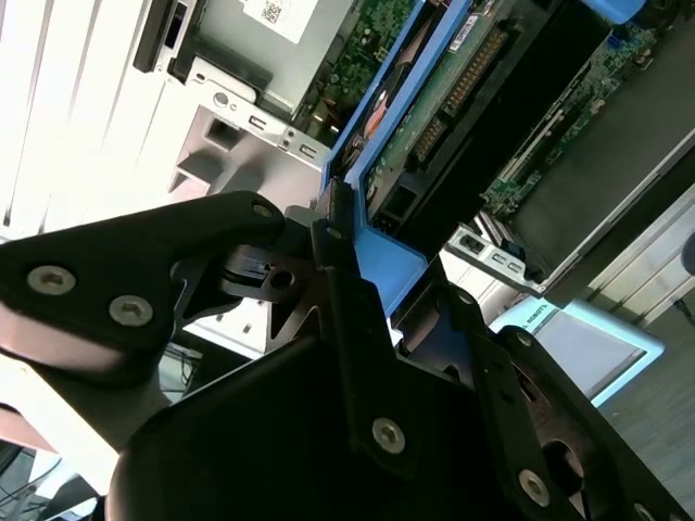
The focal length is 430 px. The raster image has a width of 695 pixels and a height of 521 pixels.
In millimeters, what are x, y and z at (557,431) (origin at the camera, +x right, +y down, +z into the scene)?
(50, 41, 100)

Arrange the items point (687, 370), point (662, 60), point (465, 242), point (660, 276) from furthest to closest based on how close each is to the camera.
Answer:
point (687, 370)
point (660, 276)
point (662, 60)
point (465, 242)

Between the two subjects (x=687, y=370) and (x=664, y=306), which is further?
(x=687, y=370)

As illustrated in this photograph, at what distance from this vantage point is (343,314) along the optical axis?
8.4cm

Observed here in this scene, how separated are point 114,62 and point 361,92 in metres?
0.247

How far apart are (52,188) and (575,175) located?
56.1 cm

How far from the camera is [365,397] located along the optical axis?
0.069 meters

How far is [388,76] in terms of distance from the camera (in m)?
0.208

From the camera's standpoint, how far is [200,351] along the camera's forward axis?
1.382 meters

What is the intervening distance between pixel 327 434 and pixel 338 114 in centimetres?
36.1

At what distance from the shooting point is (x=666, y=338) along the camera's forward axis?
5.255 feet

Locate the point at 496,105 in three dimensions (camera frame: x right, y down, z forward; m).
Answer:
(0.041, -0.041, 0.116)

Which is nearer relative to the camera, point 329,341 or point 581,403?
point 329,341

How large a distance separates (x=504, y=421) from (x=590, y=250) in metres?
0.291

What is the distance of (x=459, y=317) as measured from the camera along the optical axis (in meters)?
0.116

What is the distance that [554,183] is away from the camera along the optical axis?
426 mm

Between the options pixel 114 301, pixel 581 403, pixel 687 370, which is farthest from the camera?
pixel 687 370

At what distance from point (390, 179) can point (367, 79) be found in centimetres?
31.1

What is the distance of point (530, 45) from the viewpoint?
109mm

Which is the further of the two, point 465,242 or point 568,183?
point 568,183

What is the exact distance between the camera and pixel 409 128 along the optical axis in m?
0.138

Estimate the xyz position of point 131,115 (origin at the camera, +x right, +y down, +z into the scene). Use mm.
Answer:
(-225, -150, 448)

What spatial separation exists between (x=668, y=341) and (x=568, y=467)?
193.3 centimetres
